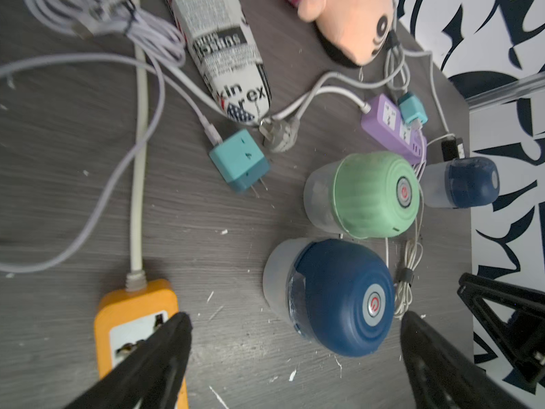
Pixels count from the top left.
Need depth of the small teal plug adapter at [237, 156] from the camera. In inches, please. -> 8.4 in.
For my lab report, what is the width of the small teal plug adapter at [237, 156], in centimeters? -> 4.4 cm.
